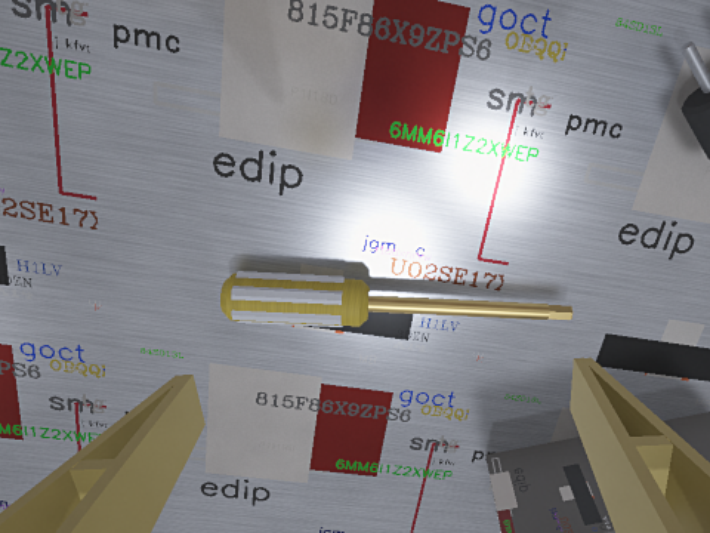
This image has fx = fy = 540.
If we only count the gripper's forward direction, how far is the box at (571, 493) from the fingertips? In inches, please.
About 3.4 in.
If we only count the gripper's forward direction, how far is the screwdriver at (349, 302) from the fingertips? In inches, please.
About 3.8 in.
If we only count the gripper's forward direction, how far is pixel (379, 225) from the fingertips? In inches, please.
About 4.5 in.
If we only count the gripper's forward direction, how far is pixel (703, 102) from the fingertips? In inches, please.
About 4.1 in.
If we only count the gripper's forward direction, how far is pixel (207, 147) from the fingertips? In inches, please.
About 4.4 in.
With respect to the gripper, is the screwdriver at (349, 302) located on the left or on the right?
Left, no doubt.
